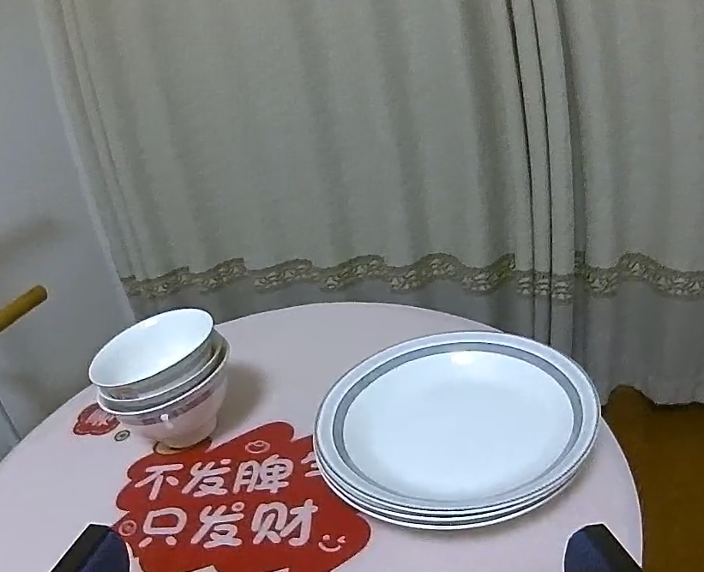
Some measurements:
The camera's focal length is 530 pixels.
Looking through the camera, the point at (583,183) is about 110 centimeters away.
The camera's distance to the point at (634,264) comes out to 115 centimeters.
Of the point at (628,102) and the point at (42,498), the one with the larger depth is the point at (628,102).
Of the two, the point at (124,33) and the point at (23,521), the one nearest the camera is the point at (23,521).
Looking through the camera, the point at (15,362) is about 148 centimeters away.
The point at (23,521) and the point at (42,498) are 3 centimeters apart.
